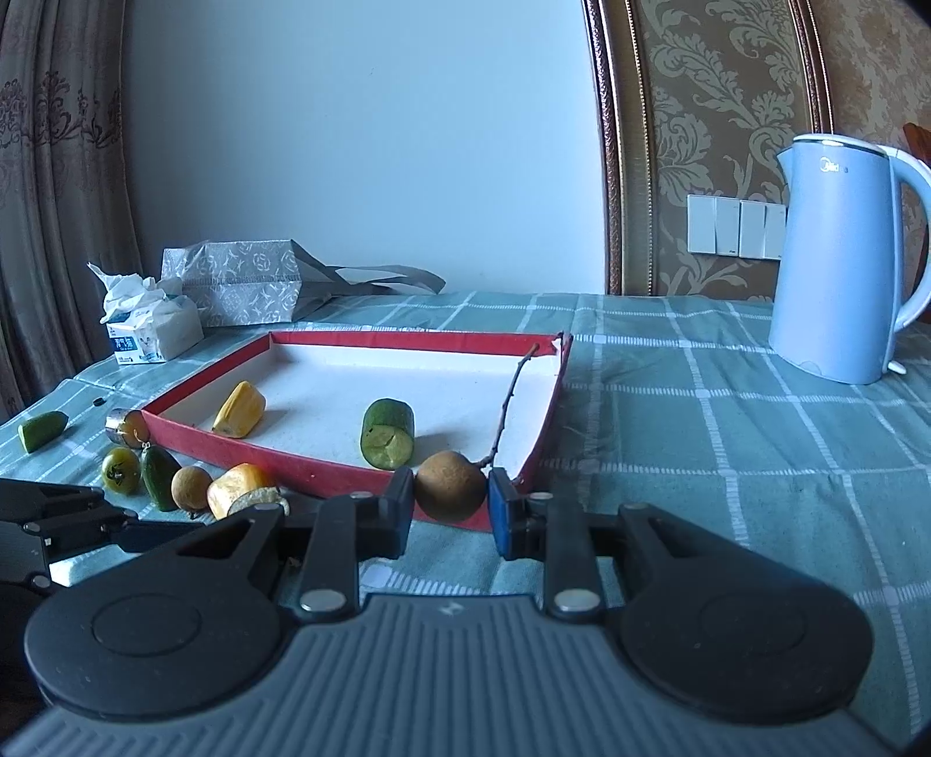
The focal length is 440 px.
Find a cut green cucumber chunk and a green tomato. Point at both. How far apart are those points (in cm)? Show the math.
Cut green cucumber chunk: pixel (386, 442), depth ≈ 26.1 cm
Green tomato: pixel (121, 463), depth ≈ 24.3 cm
Offset across the image ≈ 20.0 cm
Depth offset = 26.1 − 24.3 = 1.8 cm
Total distance = √(offset across the image² + depth offset²) = √(20.0² + 1.8²) = 20.1 cm
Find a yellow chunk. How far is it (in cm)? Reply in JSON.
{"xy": [244, 408], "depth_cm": 31.6}
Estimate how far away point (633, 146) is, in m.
0.533
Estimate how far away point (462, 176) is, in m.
0.726
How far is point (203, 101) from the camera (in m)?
0.800
